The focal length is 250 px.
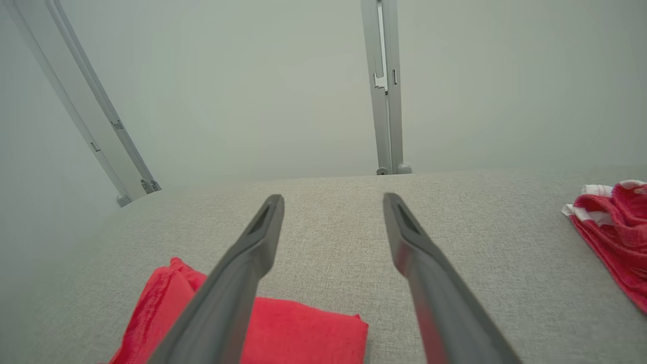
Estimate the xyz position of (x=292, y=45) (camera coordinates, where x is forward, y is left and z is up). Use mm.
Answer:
(591, 71, 326)

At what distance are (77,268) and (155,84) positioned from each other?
59.2cm

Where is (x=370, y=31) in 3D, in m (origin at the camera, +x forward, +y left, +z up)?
(0.536, -0.105, 0.326)

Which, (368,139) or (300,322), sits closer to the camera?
(300,322)

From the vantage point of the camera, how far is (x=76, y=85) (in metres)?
0.780

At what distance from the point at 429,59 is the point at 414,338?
0.544 m

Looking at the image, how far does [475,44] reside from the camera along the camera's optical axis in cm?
49.2

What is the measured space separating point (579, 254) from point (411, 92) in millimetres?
457

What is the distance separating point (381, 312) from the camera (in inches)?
8.51

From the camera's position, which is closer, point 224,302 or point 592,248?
point 224,302

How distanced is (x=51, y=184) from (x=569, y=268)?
3.868 ft

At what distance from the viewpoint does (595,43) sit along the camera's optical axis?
0.412 metres

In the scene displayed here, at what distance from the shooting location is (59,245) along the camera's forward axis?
0.734 metres

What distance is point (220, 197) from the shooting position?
0.469m

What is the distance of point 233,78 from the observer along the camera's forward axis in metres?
0.675

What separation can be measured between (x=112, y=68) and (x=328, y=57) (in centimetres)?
71.3

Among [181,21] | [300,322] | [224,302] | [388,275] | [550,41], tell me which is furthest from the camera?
[181,21]

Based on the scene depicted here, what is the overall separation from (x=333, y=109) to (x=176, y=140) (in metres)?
0.568

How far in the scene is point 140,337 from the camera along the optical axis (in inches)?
7.78

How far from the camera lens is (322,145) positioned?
2.327 feet

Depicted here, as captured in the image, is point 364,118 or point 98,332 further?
point 364,118

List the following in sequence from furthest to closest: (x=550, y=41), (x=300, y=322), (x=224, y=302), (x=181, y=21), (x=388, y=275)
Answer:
1. (x=181, y=21)
2. (x=550, y=41)
3. (x=388, y=275)
4. (x=300, y=322)
5. (x=224, y=302)

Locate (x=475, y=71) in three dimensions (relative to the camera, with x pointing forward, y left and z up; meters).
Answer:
(0.520, -0.327, 0.235)
